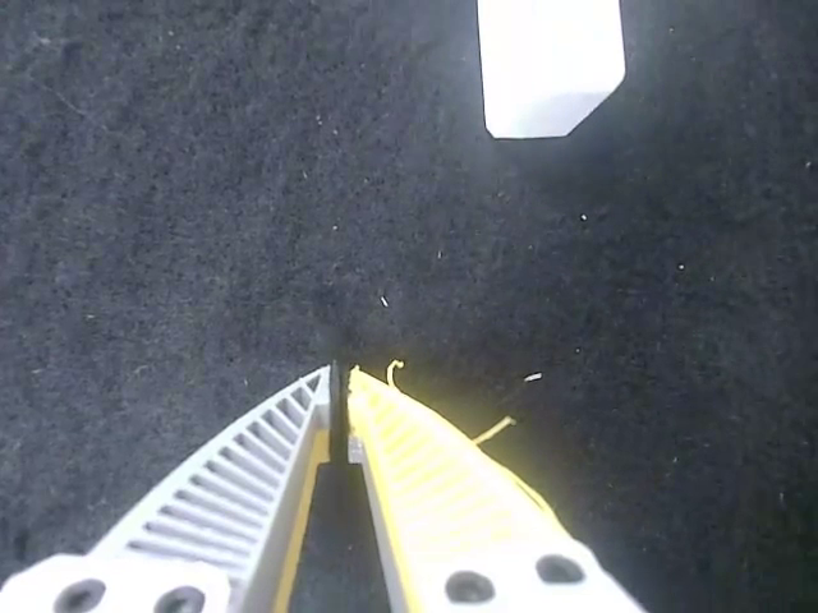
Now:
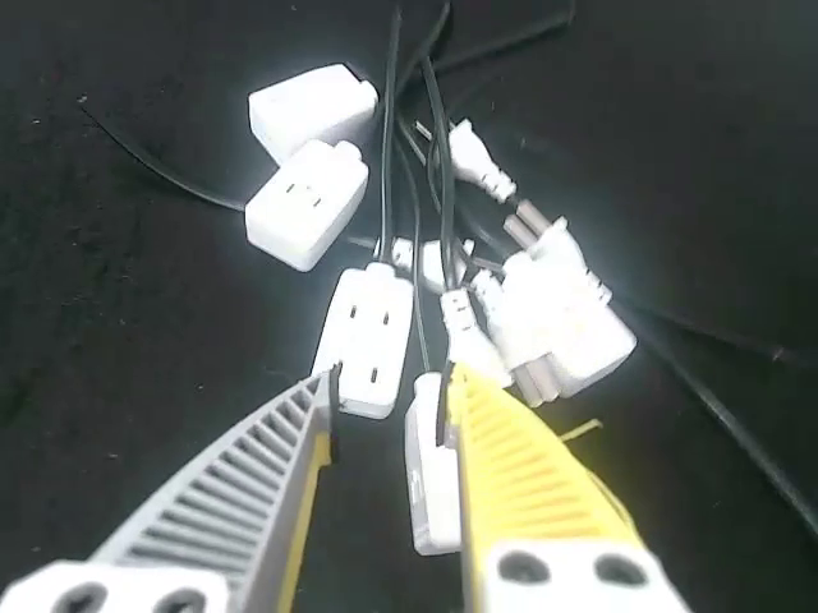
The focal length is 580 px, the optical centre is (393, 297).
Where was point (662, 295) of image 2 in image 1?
out of view
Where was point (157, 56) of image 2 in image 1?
out of view
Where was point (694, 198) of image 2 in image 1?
out of view
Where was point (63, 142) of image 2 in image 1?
out of view
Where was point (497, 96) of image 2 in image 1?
out of view
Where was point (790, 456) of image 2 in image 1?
out of view
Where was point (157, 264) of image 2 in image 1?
out of view
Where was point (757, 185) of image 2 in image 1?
out of view
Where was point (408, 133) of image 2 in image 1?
out of view
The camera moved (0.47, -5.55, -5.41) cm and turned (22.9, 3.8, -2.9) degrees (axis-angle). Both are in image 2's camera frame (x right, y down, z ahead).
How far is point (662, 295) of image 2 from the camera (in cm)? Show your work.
Match in image 1: out of view, so can't triangulate
Depth by eye ≈ 25.6 cm
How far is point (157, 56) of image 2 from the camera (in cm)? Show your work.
Match in image 1: out of view, so can't triangulate
Depth by eye ≈ 27.6 cm
